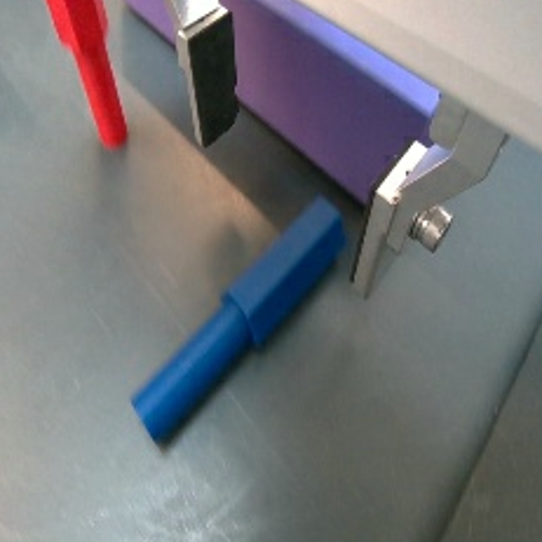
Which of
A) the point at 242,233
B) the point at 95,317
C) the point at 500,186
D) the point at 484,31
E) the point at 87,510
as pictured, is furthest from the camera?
the point at 500,186

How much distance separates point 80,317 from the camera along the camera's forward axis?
0.154 meters

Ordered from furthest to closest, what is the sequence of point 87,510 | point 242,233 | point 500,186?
point 500,186 → point 242,233 → point 87,510

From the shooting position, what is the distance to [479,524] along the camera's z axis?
113 millimetres

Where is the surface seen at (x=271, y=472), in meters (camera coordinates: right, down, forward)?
(0.000, 0.054, 0.131)

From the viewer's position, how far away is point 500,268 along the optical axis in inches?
6.89

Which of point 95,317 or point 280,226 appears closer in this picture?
point 95,317

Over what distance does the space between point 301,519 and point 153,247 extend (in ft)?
0.355

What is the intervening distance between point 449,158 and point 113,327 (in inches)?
5.22

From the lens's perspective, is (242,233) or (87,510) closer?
(87,510)

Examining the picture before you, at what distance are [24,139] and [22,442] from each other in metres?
0.131

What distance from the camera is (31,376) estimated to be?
14.2 centimetres

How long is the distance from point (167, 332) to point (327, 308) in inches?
2.71

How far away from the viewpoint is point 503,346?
0.157 metres

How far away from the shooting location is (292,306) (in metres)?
0.151

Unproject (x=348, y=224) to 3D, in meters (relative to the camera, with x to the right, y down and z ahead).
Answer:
(0.038, -0.018, 0.183)

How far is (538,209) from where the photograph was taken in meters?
0.193

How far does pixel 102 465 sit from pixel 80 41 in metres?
0.133

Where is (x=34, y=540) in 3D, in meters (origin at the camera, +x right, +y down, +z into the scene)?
(-0.078, 0.067, 0.119)

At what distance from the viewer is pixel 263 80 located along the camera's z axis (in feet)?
0.634

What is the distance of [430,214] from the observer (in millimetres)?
113

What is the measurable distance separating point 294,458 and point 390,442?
37 millimetres

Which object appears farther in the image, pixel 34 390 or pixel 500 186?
pixel 500 186
